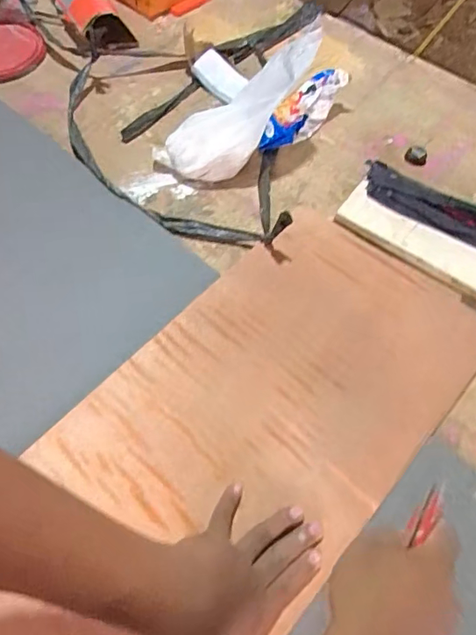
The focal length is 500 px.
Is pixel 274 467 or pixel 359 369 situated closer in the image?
pixel 274 467

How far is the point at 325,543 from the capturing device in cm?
48.1

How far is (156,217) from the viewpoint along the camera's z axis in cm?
66.2

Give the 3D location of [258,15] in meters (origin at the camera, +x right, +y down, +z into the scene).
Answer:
(0.029, -0.593, 1.004)

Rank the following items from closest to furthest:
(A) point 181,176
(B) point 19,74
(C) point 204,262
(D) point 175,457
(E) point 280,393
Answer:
(D) point 175,457 < (E) point 280,393 < (C) point 204,262 < (A) point 181,176 < (B) point 19,74

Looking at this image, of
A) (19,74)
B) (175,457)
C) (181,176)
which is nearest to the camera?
(175,457)

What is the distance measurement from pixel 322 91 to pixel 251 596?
703 millimetres

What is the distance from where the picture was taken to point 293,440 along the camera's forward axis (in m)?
0.530

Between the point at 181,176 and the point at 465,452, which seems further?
the point at 181,176

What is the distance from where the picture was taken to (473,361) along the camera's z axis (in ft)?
2.053

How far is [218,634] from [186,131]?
0.590 m

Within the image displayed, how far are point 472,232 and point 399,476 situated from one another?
342mm

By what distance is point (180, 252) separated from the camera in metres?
0.647

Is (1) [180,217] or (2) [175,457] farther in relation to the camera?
(1) [180,217]

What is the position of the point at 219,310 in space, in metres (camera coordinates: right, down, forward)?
(-0.027, -0.009, 0.598)

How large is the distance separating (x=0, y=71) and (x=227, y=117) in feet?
1.408

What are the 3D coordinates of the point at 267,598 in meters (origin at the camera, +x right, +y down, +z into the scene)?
(0.021, 0.240, 0.430)

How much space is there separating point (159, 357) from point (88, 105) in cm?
46.5

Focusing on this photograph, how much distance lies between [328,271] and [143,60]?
510 mm

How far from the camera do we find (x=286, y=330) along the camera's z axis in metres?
0.601

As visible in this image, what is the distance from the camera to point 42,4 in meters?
0.887

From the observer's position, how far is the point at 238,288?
0.620 m

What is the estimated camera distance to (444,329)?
64.2cm
